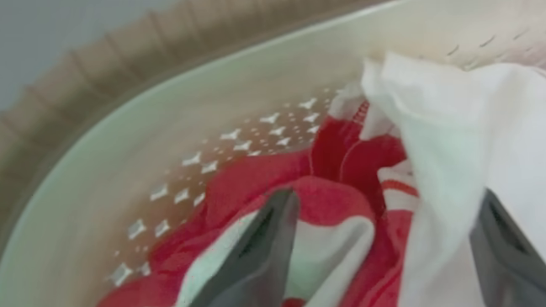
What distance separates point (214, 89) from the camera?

Looks like 10.7 cm.

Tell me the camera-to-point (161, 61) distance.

I'd say 10.1 cm.

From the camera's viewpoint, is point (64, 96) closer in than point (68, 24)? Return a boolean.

True

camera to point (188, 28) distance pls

9.6 cm or so.

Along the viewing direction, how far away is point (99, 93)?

10.2 cm, roughly.

